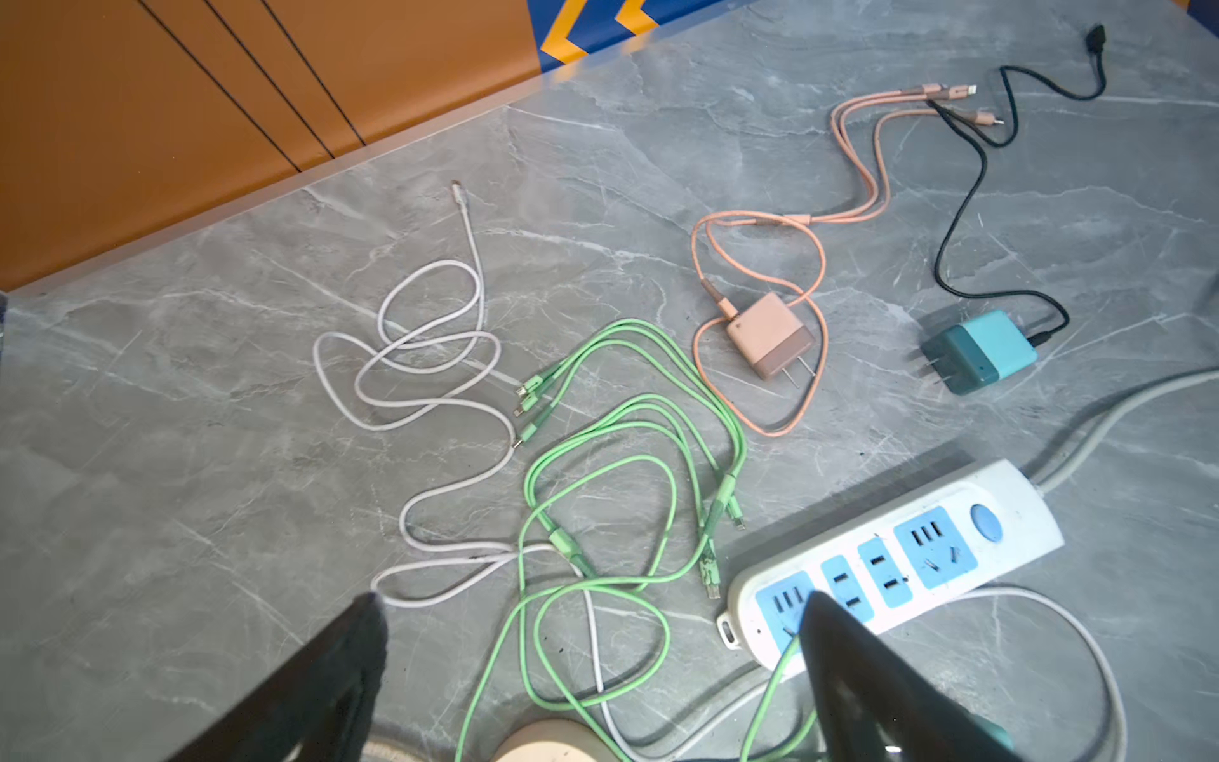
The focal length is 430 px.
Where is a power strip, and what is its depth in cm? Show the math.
Pixel: (962, 530)
Edge pixels: (725, 643), (1040, 493)
Apparent span = sqrt((1040 - 725)^2 + (643 - 493)^2) = 349 px
Actual span ≈ 20.3 cm
Distance = focal length * actual span / apparent span = 430 * 20.3 / 349 = 25.0 cm
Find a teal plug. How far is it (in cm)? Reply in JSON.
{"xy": [984, 347], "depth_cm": 28.1}
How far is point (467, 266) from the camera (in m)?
0.352
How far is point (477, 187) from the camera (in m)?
0.395
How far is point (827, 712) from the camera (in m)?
0.088
